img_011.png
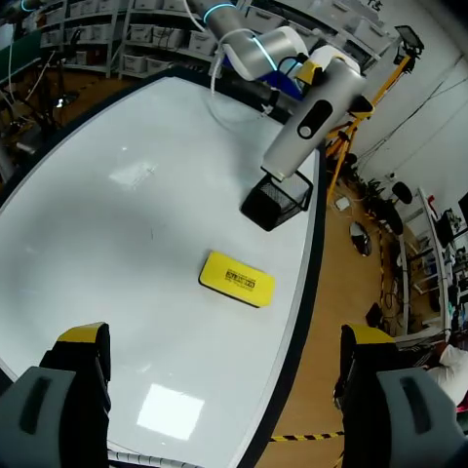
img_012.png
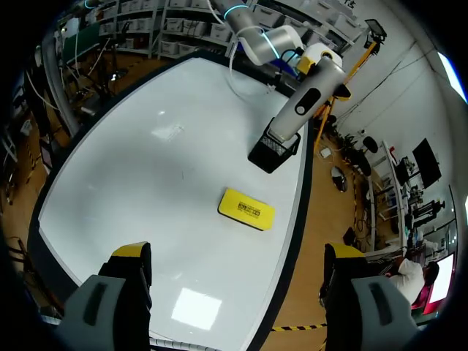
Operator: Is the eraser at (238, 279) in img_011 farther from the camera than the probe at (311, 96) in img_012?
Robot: yes
